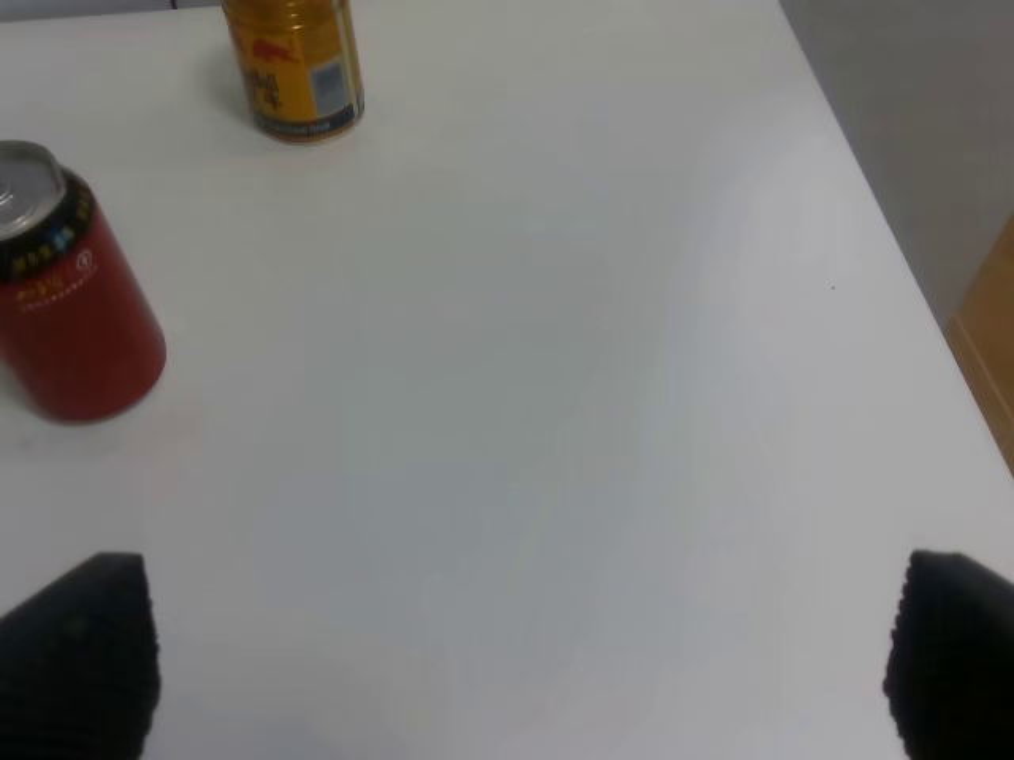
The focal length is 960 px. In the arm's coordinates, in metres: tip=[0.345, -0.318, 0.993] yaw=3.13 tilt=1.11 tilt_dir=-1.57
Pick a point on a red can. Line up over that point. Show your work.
Red can: pixel (64, 293)
Going straight down, the gripper lands: below the image
Gap right in the image ≈ -0.168 m
Gap up in the image ≈ 0.216 m
Image right, in the arm's axes = (cos(yaw), sin(yaw)) = (cos(3.13), sin(3.13)) = (-1.000, 0.012)
Image up, in the arm's axes = (-sin(yaw), cos(yaw)) = (-0.012, -1.000)
Move = gap right * image right + gap up * image up = -0.168 * (-1.000, 0.012) + 0.216 * (-0.012, -1.000) = (0.165, -0.218) m
New position = tip + move = (0.345, -0.318) + (0.165, -0.218) = (0.510, -0.536) m
Length of the move = sqrt(0.165^2 + (-0.218)^2) = 0.273 m
Lined up before the move (within 0.02 m)? 0.273 >= 0.02, so no
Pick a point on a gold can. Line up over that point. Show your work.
Gold can: pixel (293, 64)
Going straight down, the gripper lands: below the image
Gap right in the image ≈ -0.106 m
Gap up in the image ≈ 0.398 m
Image right, in the arm's axes = (cos(yaw), sin(yaw)) = (cos(3.13), sin(3.13)) = (-1.000, 0.012)
Image up, in the arm's axes = (-sin(yaw), cos(yaw)) = (-0.012, -1.000)
Move = gap right * image right + gap up * image up = -0.106 * (-1.000, 0.012) + 0.398 * (-0.012, -1.000) = (0.101, -0.399) m
New position = tip + move = (0.345, -0.318) + (0.101, -0.399) = (0.446, -0.717) m
Length of the move = sqrt(0.101^2 + (-0.399)^2) = 0.412 m
Lined up before the move (within 0.02 m)? 0.412 >= 0.02, so no
